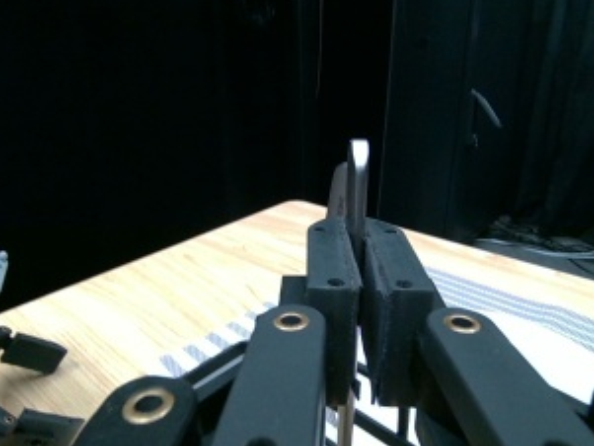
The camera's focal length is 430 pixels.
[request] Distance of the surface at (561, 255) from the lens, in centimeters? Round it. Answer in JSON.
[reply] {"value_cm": 173}
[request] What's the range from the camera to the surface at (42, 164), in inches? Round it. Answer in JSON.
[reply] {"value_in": 43}
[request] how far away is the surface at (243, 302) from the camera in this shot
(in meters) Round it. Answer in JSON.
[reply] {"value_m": 0.44}
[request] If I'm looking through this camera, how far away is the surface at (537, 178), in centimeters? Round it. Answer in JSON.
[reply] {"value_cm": 190}
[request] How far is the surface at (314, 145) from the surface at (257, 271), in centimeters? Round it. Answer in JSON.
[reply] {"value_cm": 113}
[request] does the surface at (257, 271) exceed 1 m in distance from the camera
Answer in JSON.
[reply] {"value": false}
